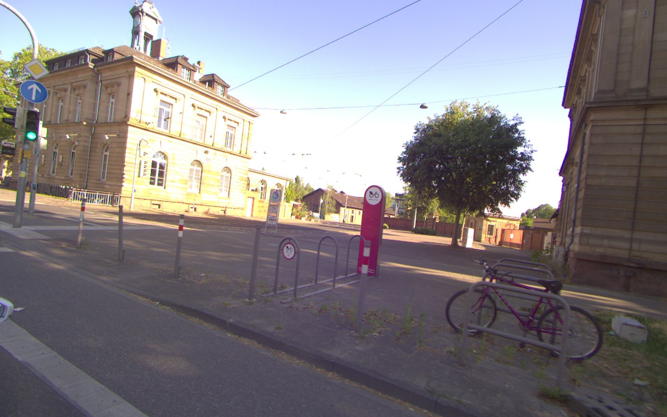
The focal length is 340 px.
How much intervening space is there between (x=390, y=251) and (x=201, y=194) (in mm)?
21143

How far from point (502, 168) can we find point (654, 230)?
9.52m

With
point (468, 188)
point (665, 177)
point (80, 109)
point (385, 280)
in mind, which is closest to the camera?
point (385, 280)

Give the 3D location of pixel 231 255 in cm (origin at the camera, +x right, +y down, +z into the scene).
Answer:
(-272, 95, 904)

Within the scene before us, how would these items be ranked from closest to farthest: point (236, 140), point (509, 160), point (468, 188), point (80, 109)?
point (509, 160)
point (468, 188)
point (80, 109)
point (236, 140)

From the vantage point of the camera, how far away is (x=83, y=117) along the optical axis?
89.9 feet

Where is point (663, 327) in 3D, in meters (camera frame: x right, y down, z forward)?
(5.59, 1.80, 5.84)

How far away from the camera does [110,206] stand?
80.5 ft

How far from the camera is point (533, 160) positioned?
20.1m

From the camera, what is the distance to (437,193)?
2303 centimetres

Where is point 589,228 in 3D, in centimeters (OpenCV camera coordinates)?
(777, 31, 1049)

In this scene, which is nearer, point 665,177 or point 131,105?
point 665,177

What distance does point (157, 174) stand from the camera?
27189 mm

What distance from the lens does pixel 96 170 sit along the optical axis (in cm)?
2669

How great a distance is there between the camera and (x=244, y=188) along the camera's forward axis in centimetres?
3492

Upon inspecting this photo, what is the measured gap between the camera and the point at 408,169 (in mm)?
22886

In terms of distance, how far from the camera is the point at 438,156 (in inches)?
805

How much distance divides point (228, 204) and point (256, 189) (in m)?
9.75

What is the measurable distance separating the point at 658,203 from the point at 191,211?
97.4ft

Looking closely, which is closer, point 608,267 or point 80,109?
point 608,267

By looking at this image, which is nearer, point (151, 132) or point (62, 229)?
point (62, 229)

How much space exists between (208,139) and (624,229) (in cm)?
2955

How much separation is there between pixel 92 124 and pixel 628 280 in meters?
33.5
